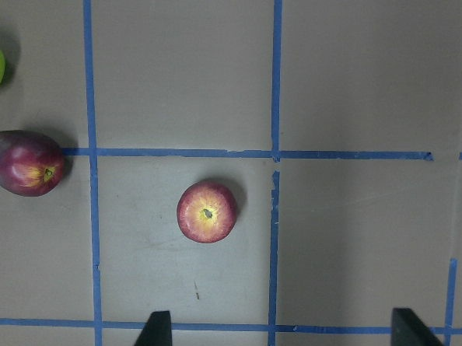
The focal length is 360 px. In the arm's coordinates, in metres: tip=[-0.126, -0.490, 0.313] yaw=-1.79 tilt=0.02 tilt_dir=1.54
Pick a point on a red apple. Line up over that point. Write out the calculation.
Red apple: at (206, 210)
Going straight down, the gripper lands at: (264, 204)
Error right in the image ≈ -0.070 m
Error up in the image ≈ 0.004 m
Image right, in the arm's axes = (cos(yaw), sin(yaw)) = (cos(-1.79), sin(-1.79)) = (-0.217, -0.976)
Image up, in the arm's axes = (-sin(yaw), cos(yaw)) = (0.976, -0.217)
Move = error right × image right + error up × image up = -0.070 × (-0.217, -0.976) + 0.004 × (0.976, -0.217) = (0.019, 0.067) m
Target = tip + move = (-0.126, -0.490) + (0.019, 0.067) = (-0.107, -0.423) m
Distance to move = √(0.019² + 0.067²) = 0.070 m
Lined up already (within 0.02 m)? 0.070 ≥ 0.02, so no
